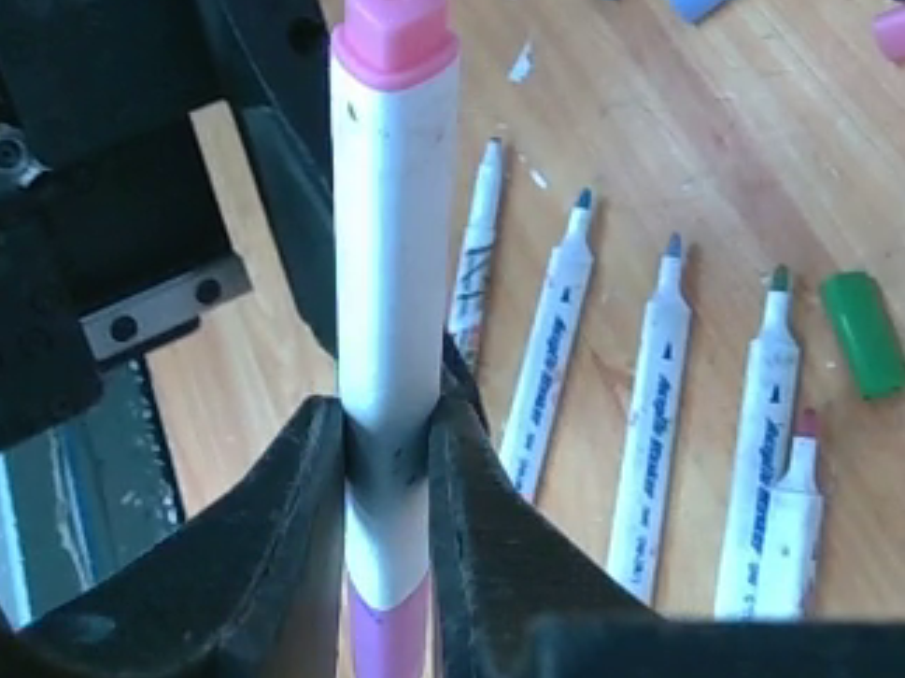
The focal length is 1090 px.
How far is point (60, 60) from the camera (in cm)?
20.4
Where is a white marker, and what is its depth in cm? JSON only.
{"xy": [643, 494], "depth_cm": 29.4}
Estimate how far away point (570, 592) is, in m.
0.08
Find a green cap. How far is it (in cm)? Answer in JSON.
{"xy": [853, 298], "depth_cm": 26.5}
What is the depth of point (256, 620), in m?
0.08
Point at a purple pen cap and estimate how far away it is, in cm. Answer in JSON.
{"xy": [385, 634], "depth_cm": 16.7}
